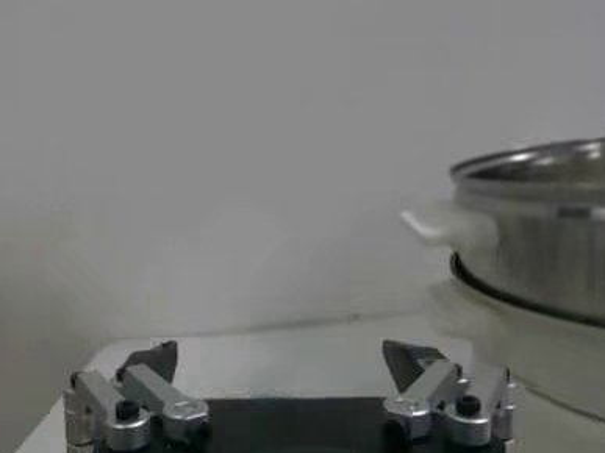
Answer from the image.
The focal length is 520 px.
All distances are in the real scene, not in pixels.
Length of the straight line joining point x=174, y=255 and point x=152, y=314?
roughly 9.2 cm
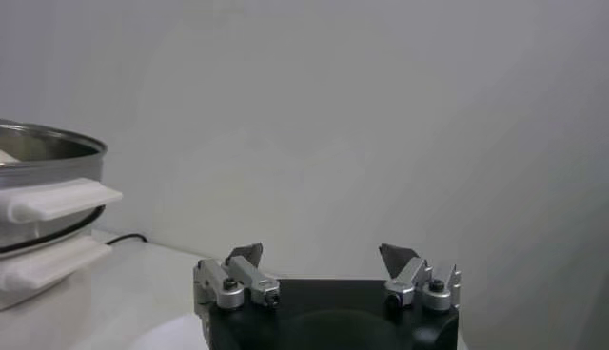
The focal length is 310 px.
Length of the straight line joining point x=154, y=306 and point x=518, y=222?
roughly 57.7 cm
